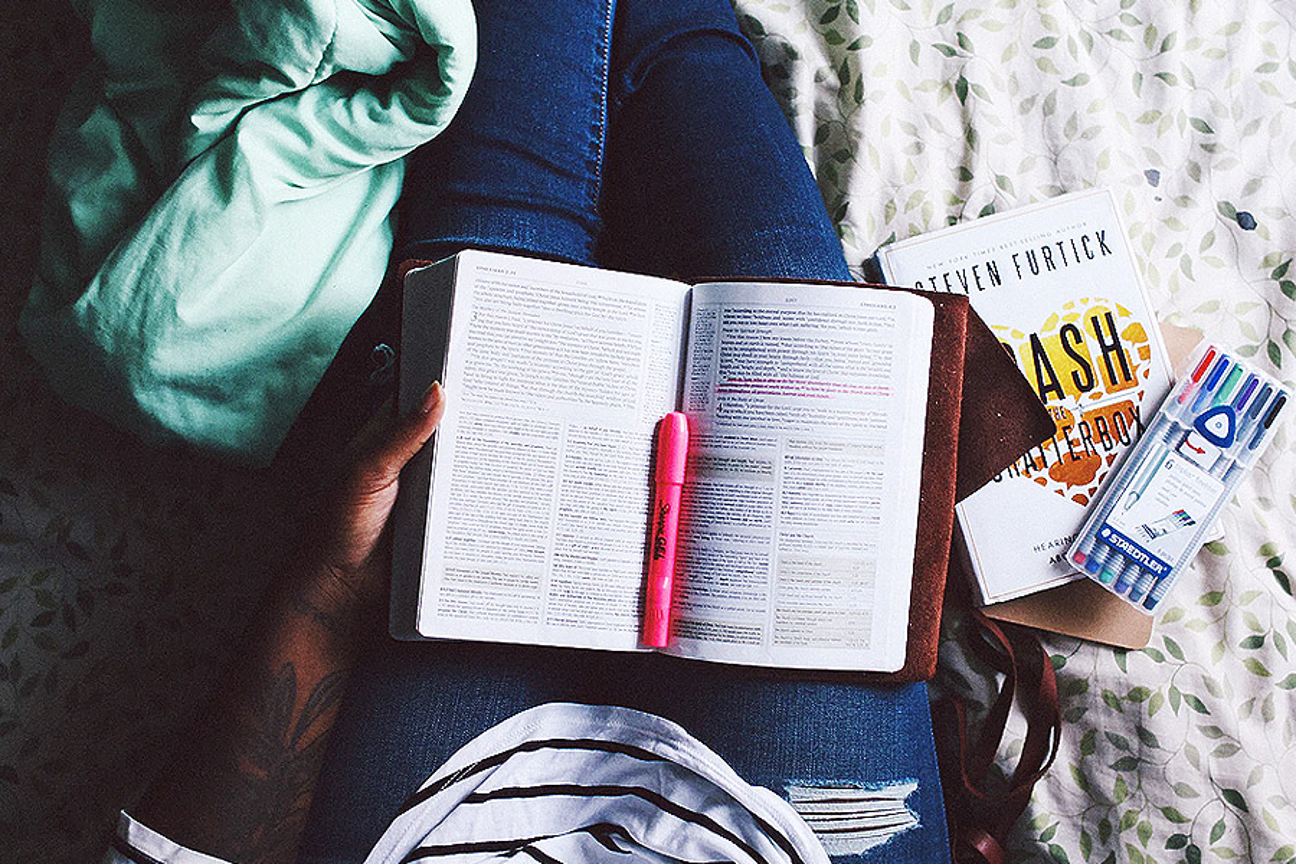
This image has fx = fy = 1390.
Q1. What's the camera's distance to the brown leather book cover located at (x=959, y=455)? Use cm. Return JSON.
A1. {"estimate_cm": 78.0}

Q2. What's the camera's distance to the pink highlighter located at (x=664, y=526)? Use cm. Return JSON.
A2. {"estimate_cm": 72.7}

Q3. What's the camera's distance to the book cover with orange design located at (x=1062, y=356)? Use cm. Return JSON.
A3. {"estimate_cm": 92.9}

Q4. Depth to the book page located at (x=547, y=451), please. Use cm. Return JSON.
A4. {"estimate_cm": 72.0}

